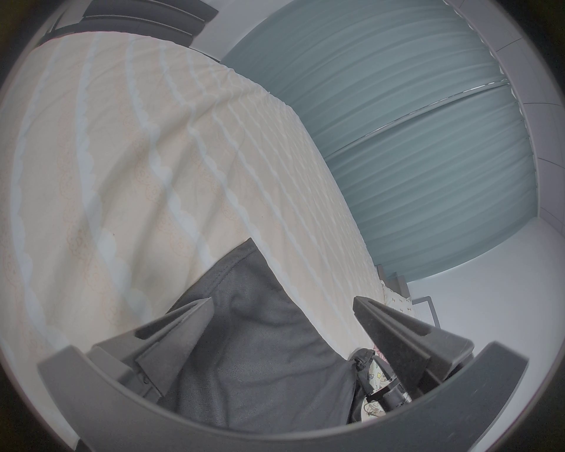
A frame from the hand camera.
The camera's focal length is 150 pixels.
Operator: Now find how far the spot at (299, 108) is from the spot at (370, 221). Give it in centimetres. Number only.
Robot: 126.2
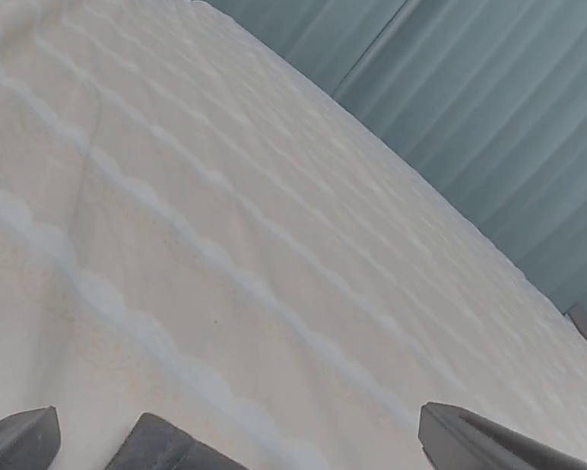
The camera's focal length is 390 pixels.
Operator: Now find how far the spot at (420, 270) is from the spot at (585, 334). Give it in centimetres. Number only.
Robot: 139.7
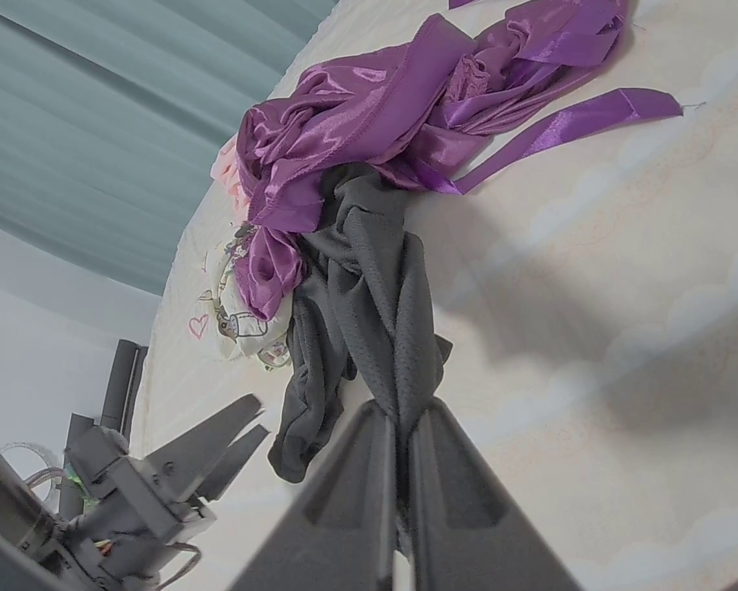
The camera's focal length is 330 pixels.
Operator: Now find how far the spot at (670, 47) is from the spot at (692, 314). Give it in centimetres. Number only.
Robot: 14.1
